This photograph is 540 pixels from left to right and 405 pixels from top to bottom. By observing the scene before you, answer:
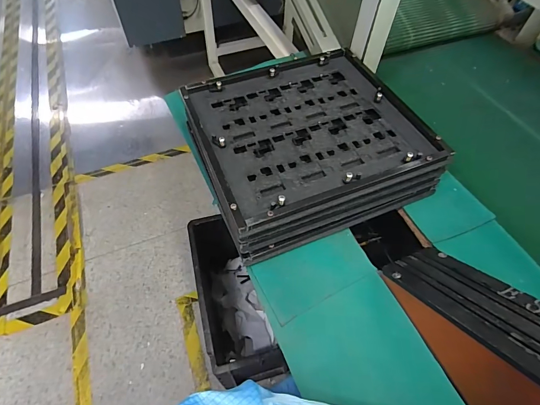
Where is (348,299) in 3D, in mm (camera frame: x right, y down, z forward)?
(94, 116, 399)

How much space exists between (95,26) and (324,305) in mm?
2341

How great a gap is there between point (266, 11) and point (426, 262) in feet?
2.620

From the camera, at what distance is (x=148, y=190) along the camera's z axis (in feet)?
4.350

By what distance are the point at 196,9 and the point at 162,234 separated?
1152mm

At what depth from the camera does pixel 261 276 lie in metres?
0.410

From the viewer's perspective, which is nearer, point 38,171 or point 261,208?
point 261,208

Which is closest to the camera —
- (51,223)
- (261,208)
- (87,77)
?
(261,208)

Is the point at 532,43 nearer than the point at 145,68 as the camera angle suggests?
Yes

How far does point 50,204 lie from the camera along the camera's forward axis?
1.269 meters

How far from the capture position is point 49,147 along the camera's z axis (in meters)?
1.430

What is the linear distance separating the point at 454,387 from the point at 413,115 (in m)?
0.333

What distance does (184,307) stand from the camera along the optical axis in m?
1.078

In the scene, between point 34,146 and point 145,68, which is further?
point 145,68

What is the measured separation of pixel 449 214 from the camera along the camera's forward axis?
18.11 inches

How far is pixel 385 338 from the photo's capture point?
38.1 centimetres

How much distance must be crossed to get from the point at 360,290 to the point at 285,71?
0.350 m

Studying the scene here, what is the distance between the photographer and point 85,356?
0.989 m

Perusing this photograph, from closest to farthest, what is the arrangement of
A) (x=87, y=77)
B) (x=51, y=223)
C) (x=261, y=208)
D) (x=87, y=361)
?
(x=261, y=208), (x=87, y=361), (x=51, y=223), (x=87, y=77)

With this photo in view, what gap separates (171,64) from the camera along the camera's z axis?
73.89 inches

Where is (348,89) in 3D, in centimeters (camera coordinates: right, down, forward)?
(12.3, -17.7, 50.9)

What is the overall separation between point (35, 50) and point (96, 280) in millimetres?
1577

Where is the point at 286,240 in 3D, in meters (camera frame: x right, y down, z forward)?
(0.020, 0.048, 0.412)
